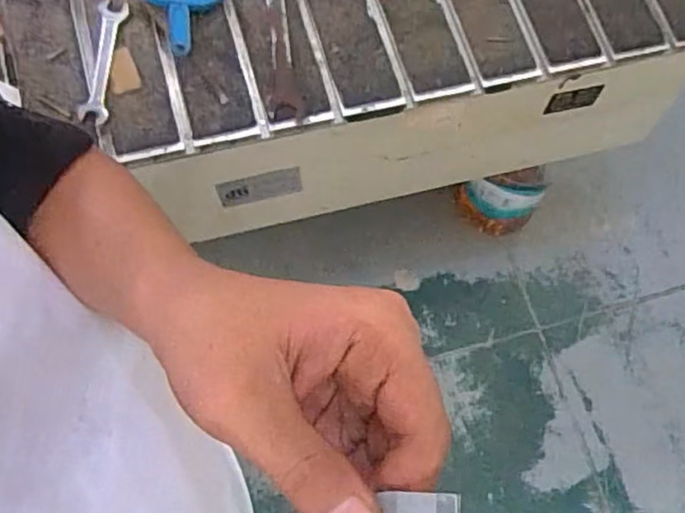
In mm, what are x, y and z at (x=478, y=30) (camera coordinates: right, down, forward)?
(201, -321, 956)

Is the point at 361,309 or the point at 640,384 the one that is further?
the point at 640,384

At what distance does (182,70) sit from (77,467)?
2.233ft

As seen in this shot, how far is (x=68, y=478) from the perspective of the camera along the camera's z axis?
0.316 metres

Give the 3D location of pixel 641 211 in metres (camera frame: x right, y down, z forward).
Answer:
(0.794, -0.113, 1.654)

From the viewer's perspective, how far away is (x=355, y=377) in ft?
0.637

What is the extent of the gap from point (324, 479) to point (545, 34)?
92.2 centimetres

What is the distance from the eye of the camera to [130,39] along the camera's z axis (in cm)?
93.2

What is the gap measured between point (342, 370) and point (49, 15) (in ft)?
3.009

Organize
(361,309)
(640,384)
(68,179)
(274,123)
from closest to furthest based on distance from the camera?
(361,309) → (68,179) → (274,123) → (640,384)

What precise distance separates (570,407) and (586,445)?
0.097 metres

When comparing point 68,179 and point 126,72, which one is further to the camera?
point 126,72

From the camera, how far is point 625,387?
148.0 cm

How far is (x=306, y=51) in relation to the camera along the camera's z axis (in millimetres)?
932

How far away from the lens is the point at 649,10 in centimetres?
94.4

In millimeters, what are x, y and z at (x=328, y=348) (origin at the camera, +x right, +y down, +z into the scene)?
(-4, 29, 194)

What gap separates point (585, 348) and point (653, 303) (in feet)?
0.744

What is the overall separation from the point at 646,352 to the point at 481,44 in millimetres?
965

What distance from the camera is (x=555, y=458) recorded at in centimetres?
141.4

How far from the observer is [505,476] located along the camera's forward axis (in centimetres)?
141.9

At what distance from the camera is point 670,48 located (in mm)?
944

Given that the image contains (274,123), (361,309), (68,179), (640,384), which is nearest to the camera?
(361,309)
